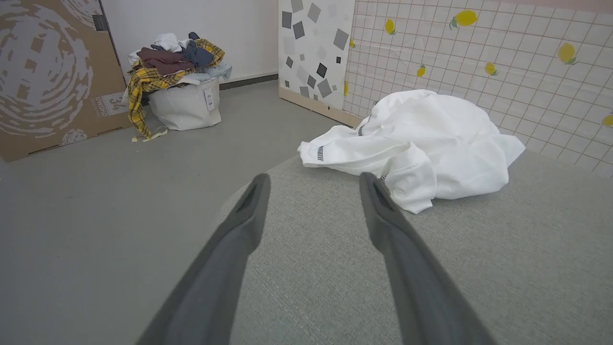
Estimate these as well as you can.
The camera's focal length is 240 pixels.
> Can you estimate how far the white tag is from the pale bag?
about 0.12 meters
> distance camera the cardboard sheet
about 0.98 meters
> What's the pale bag's width?
about 0.23 meters
> Can you tell how far the white tag is from the camera?
about 1.24 meters
> Work out how long the pale bag is.
about 0.35 meters
